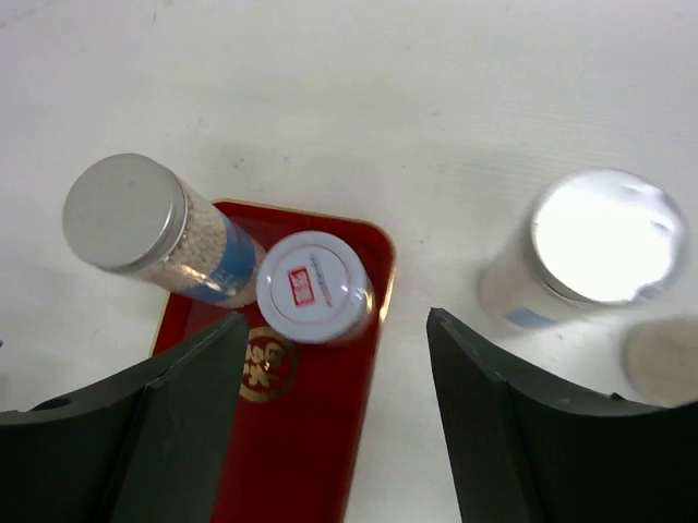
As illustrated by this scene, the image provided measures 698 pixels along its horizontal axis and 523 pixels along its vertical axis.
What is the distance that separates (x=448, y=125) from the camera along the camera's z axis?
1.150 feet

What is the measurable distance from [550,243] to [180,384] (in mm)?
146

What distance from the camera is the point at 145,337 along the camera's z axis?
0.34 m

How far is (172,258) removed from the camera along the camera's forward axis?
0.21 meters

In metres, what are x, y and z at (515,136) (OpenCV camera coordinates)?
(0.131, -0.103, 0.341)

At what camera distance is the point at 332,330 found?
0.558ft

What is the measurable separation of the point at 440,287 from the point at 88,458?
281mm

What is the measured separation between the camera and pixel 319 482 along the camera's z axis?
0.30m

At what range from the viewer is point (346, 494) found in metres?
0.29

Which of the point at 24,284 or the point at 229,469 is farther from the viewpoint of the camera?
the point at 24,284

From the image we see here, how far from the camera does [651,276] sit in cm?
16.4

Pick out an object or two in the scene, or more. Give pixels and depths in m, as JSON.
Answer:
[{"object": "tall jar", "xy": [165, 233], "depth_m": 0.196}, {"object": "silver-capped jar", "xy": [600, 233], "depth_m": 0.170}, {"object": "white-capped jar", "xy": [314, 286], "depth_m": 0.174}]

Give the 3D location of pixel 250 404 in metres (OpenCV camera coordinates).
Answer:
(-0.075, 0.104, 0.318)

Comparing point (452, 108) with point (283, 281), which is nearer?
point (283, 281)

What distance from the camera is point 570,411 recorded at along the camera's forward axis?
0.06 m

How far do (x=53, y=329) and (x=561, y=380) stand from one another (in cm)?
40.0

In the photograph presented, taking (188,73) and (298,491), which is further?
(188,73)

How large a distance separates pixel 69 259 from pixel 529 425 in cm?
41.1
